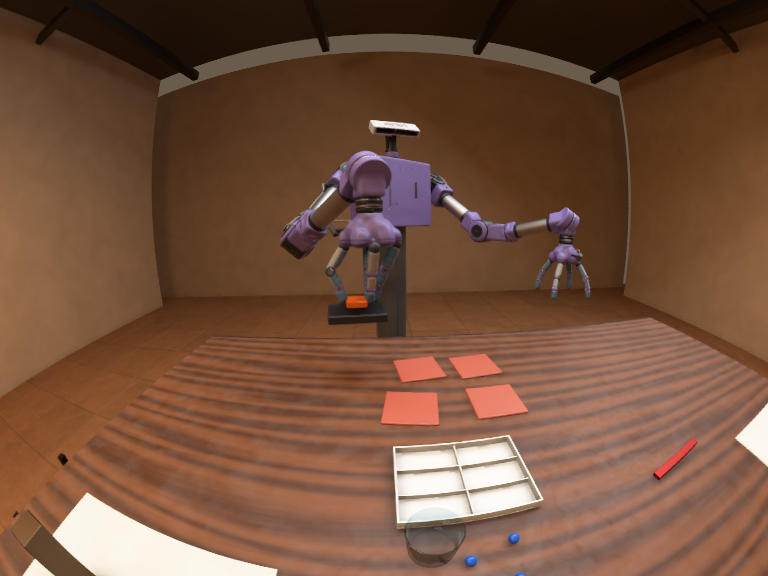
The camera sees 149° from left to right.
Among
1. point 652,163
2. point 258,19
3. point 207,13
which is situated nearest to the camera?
point 207,13

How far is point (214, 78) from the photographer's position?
3641 millimetres

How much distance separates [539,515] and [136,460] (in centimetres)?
65.3

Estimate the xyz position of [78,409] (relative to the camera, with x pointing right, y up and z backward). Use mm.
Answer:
(-2348, -934, -1222)

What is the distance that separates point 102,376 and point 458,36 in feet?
19.419

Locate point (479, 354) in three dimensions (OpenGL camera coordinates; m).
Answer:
(0.262, -0.183, -0.763)

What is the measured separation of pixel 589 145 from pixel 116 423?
630.8 cm

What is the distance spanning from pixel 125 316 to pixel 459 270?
516.0 centimetres

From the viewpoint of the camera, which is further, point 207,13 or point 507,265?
point 507,265

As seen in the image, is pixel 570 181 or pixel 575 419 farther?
pixel 570 181

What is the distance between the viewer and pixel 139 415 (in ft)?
1.456

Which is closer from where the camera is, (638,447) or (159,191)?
(638,447)

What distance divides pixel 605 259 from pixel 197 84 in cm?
826.4

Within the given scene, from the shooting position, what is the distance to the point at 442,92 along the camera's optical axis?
12.582 feet

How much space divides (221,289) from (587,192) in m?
6.688

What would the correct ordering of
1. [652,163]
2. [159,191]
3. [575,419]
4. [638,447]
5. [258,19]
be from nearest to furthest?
1. [638,447]
2. [575,419]
3. [258,19]
4. [652,163]
5. [159,191]

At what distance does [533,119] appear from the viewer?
3910 millimetres

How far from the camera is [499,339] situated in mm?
866

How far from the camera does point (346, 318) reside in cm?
61.4

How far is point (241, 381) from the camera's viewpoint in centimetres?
64.0

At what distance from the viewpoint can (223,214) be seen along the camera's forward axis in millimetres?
4238

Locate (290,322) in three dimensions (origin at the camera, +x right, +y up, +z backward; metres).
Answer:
(-1.103, -0.407, -3.327)

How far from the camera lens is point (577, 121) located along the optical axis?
3.879 m
